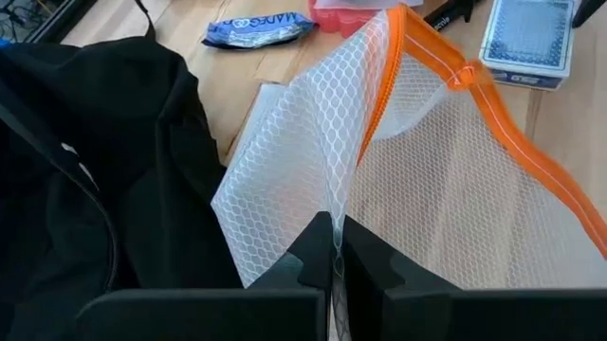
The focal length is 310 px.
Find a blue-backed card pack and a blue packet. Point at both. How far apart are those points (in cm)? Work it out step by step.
Blue-backed card pack: pixel (525, 56), depth ≈ 25.1 cm
Blue packet: pixel (243, 33), depth ≈ 34.9 cm
Difference in the image plane ≈ 26.1 cm
Depth difference = 34.9 - 25.1 = 9.8 cm
Straight-line distance = √(difference in the image plane² + depth difference²) = √(26.1² + 9.8²) = 27.9 cm
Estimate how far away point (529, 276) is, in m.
0.20
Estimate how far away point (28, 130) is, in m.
0.22
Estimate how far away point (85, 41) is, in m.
0.42
